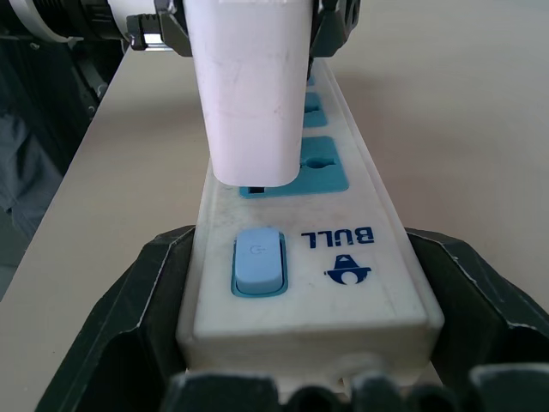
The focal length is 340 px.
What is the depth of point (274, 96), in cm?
7.4
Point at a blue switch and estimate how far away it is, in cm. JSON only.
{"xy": [258, 270], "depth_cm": 7.6}
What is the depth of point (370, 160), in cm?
11.0
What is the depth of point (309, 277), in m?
0.08
